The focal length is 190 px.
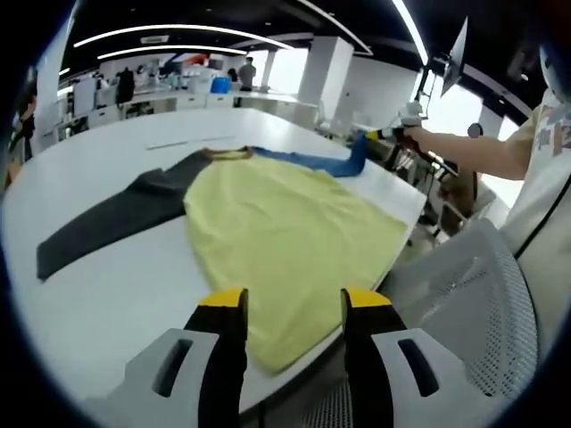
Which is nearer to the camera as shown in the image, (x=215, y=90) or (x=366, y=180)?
(x=366, y=180)

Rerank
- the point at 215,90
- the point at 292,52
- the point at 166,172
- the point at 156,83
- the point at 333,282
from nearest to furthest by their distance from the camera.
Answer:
the point at 333,282, the point at 166,172, the point at 215,90, the point at 156,83, the point at 292,52

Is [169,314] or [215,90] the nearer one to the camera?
[169,314]

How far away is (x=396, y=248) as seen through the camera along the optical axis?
0.294m

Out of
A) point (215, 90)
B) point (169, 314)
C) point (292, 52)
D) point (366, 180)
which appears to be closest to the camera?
point (169, 314)

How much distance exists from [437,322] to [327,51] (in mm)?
4954

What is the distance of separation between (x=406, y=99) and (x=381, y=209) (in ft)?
15.629

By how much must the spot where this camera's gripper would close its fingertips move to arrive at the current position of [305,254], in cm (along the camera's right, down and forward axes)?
(1.8, 0.8, 11.6)

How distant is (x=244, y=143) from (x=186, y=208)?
1.140 ft

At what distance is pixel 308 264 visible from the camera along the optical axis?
0.228m

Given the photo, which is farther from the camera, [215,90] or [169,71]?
[169,71]

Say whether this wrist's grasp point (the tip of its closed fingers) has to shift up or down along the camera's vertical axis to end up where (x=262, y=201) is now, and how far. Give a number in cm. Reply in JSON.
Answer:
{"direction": "up", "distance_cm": 6.2}

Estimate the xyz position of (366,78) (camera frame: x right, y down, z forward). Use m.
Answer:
(1.911, -3.413, 3.836)

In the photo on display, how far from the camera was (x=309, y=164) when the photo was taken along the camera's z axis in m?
0.496

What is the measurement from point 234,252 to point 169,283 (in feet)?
0.281

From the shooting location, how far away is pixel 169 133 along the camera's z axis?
0.501 meters

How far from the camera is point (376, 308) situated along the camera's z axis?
0.081 meters

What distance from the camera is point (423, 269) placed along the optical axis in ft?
0.671

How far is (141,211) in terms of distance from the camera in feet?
0.719

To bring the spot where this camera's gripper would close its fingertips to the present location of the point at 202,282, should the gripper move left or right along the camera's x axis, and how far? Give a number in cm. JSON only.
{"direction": "left", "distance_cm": 9.4}

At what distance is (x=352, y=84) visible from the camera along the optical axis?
13.450 ft

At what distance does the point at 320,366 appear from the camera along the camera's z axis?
130 millimetres

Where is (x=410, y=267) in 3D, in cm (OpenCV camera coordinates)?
(17.2, 8.6, 23.0)

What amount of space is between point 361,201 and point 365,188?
87mm

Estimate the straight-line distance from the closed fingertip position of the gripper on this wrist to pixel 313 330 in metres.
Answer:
0.082

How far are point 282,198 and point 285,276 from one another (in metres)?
0.156

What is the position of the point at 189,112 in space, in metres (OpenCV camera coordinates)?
(-0.544, -0.505, 0.791)
